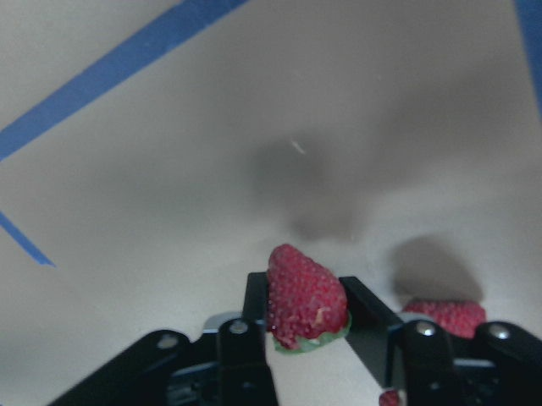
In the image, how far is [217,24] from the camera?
104 mm

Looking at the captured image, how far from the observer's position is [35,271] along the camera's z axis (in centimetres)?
20.7

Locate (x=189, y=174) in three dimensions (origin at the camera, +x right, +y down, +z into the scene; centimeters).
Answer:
(-3.1, -0.9, 13.8)

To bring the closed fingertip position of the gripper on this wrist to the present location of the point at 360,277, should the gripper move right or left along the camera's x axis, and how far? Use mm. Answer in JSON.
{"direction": "right", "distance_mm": 18}

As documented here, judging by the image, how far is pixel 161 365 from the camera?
0.318ft

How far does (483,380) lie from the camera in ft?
0.313

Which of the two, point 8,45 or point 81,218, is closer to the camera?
point 8,45

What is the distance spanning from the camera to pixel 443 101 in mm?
100

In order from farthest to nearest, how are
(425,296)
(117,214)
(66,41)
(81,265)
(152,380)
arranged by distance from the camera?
(81,265) → (117,214) → (425,296) → (66,41) → (152,380)

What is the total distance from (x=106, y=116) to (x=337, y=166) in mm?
79

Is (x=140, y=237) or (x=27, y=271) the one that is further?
(x=27, y=271)

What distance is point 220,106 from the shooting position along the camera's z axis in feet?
0.389

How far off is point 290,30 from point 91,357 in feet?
0.791

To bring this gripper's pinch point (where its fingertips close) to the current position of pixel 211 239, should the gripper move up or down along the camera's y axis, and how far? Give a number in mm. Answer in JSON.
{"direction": "up", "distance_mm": 24}

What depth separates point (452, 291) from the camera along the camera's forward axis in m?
0.136

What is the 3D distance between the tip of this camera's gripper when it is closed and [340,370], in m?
0.048

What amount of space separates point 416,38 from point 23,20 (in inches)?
4.52

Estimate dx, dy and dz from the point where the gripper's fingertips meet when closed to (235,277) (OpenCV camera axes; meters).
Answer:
(-0.029, -0.008, 0.004)

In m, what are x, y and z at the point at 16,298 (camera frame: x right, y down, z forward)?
(-0.153, 0.057, 0.231)

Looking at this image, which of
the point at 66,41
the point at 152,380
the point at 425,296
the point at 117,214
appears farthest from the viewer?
the point at 117,214

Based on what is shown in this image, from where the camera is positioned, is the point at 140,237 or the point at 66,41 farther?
the point at 140,237

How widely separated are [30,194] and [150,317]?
8.1cm

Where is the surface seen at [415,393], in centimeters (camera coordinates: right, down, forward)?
(2.7, 3.8, 7.8)

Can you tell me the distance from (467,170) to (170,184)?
3.82 inches

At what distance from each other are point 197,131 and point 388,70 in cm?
6.1

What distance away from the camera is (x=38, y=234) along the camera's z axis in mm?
186

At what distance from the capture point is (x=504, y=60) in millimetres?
91
